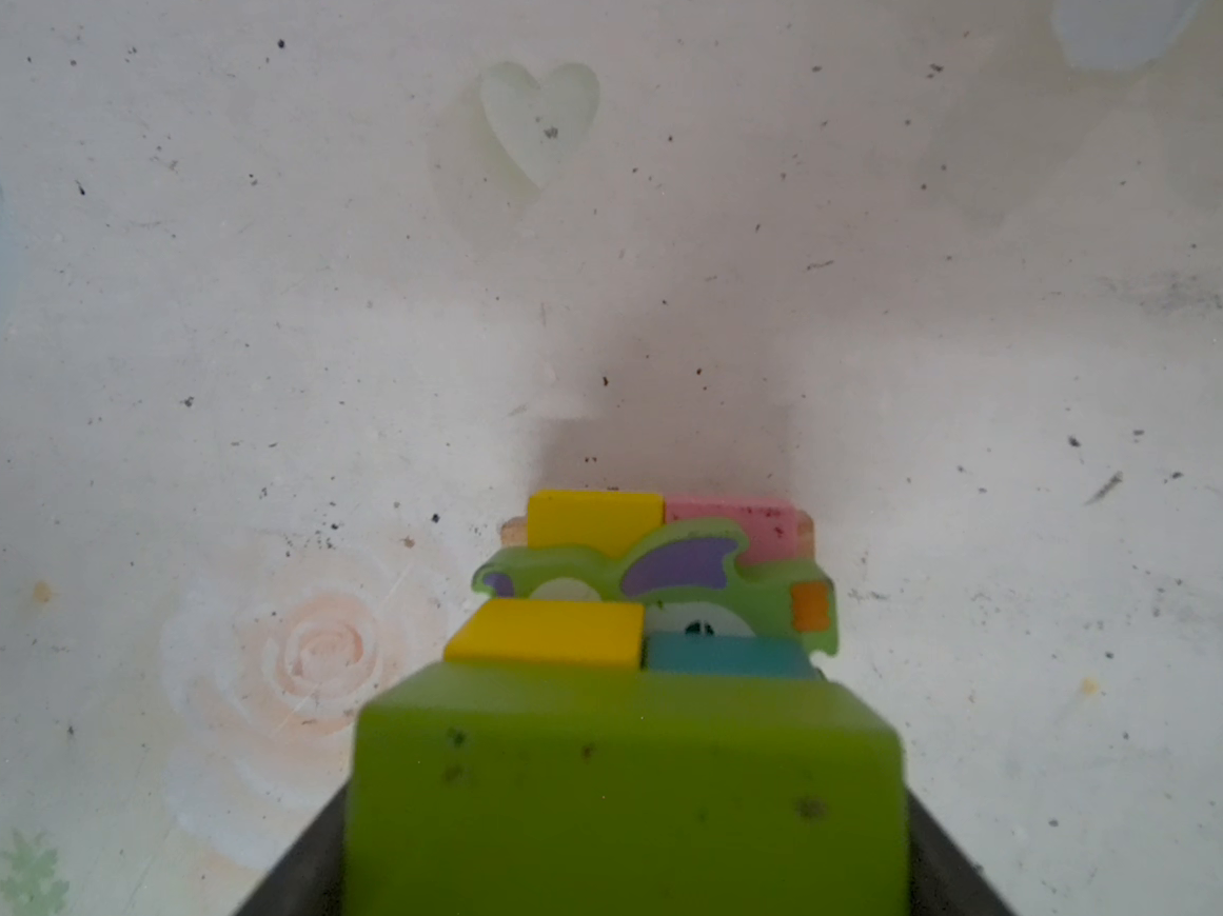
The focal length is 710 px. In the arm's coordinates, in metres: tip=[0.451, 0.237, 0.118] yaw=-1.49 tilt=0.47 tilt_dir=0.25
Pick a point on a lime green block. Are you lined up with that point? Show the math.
Lime green block: pixel (623, 838)
Where the gripper would land: (615, 808)
Offset right in the picture ≈ 0.002 m
Offset up in the picture ≈ 0.007 m, after correcting for the viewing angle (in raw pixels, the point is below the landing spot)
Picture right, in the arm's axes = (cos(yaw), sin(yaw)) = (cos(-1.49), sin(-1.49)) = (0.081, -0.997)
Picture up, in the arm's axes = (-sin(yaw), cos(yaw)) = (0.997, 0.081)
Move = offset right * picture right + offset up * picture up = 0.002 * (0.081, -0.997) + 0.007 * (0.997, 0.081) = (0.007, -0.001) m
New position = tip + move = (0.451, 0.237) + (0.007, -0.001) = (0.458, 0.236) m
Distance to move = sqrt(0.007^2 + (-0.001)^2) = 0.007 m
Lined up (within 0.02 m)? 0.007 < 0.02, so yes
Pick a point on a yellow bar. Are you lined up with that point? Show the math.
Yellow bar: pixel (591, 517)
Where the gripper would land: (615, 808)
Offset right in the picture ≈ -0.011 m
Offset up in the picture ≈ 0.026 m
Picture right, in the arm's axes = (cos(yaw), sin(yaw)) = (cos(-1.49), sin(-1.49)) = (0.081, -0.997)
Picture up, in the arm's axes = (-sin(yaw), cos(yaw)) = (0.997, 0.081)
Move = offset right * picture right + offset up * picture up = -0.011 * (0.081, -0.997) + 0.026 * (0.997, 0.081) = (0.025, 0.013) m
New position = tip + move = (0.451, 0.237) + (0.025, 0.013) = (0.476, 0.250) m
Distance to move = sqrt(0.025^2 + 0.013^2) = 0.028 m
Lined up (within 0.02 m)? 0.028 >= 0.02, so no
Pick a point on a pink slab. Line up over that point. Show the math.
Pink slab: pixel (771, 533)
Where the gripper would land: (615, 808)
Offset right in the picture ≈ 0.028 m
Offset up in the picture ≈ 0.024 m
Picture right, in the arm's axes = (cos(yaw), sin(yaw)) = (cos(-1.49), sin(-1.49)) = (0.081, -0.997)
Picture up, in the arm's axes = (-sin(yaw), cos(yaw)) = (0.997, 0.081)
Move = offset right * picture right + offset up * picture up = 0.028 * (0.081, -0.997) + 0.024 * (0.997, 0.081) = (0.026, -0.026) m
New position = tip + move = (0.451, 0.237) + (0.026, -0.026) = (0.477, 0.211) m
Distance to move = sqrt(0.026^2 + (-0.026)^2) = 0.037 m
Lined up already (within 0.02 m)? 0.037 >= 0.02, so no
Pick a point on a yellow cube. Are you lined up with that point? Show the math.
Yellow cube: pixel (544, 633)
Where the gripper would land: (615, 808)
Offset right in the picture ≈ -0.014 m
Offset up in the picture ≈ 0.015 m
Picture right, in the arm's axes = (cos(yaw), sin(yaw)) = (cos(-1.49), sin(-1.49)) = (0.081, -0.997)
Picture up, in the arm's axes = (-sin(yaw), cos(yaw)) = (0.997, 0.081)
Move = offset right * picture right + offset up * picture up = -0.014 * (0.081, -0.997) + 0.015 * (0.997, 0.081) = (0.014, 0.015) m
New position = tip + move = (0.451, 0.237) + (0.014, 0.015) = (0.465, 0.252) m
Distance to move = sqrt(0.014^2 + 0.015^2) = 0.021 m
Lined up (within 0.02 m)? 0.021 >= 0.02, so no
